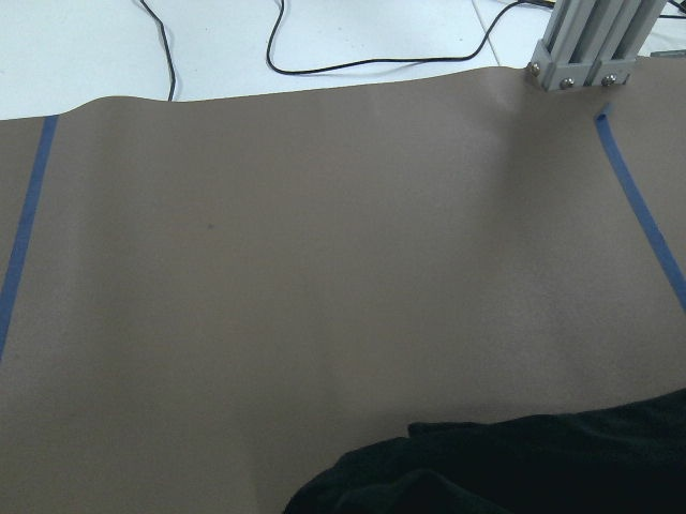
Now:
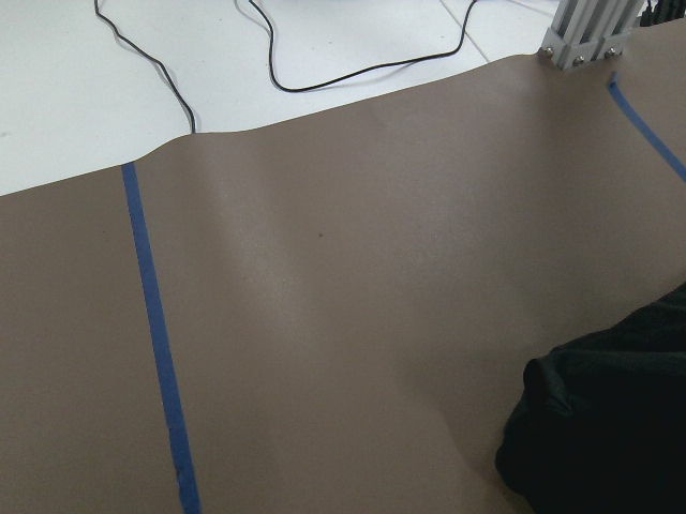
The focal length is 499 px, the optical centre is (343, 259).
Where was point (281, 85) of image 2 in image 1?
[273, 64]
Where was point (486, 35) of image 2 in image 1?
[509, 45]
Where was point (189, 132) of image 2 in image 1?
[166, 98]
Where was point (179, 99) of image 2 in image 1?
[169, 63]
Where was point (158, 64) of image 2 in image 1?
[160, 25]
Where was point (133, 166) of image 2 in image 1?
[56, 119]
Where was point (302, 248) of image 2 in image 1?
[186, 237]
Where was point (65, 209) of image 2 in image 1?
out of view
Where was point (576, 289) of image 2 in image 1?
[468, 346]
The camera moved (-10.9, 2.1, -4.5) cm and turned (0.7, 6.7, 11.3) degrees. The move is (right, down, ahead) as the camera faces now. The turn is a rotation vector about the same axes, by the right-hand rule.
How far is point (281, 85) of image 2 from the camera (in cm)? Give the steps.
Match in image 1: (273, 64)
Lens distortion: small
Corrected for the turn = (273, 64) rotated by (-0.7, -6.7, -11.3) degrees = (175, 89)
Parallax in x = 175 - 281 = -106 px
Pixels from centre = 175 - 343 = -168 px
Depth = (focal length * move right - pixels from centre * move ahead) / parallax = (499 * (-10.9) - (-168) * (-4.5)) / (-106) = (-5439.1 - 756) / (-106) = -6195.1 / (-106) = 58.4 cm
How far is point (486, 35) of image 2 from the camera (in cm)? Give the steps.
Match in image 1: (509, 45)
Lens distortion: small
Corrected for the turn = (509, 45) rotated by (-0.7, -6.7, -11.3) degrees = (403, 36)
Parallax in x = 403 - 486 = -83 px
Pixels from centre = 403 - 343 = 60 px
Depth = (focal length * move right - pixels from centre * move ahead) / parallax = (499 * (-10.9) - 60 * (-4.5)) / (-83) = (-5439.1 - (-270)) / (-83) = -5169.1 / (-83) = 62.3 cm
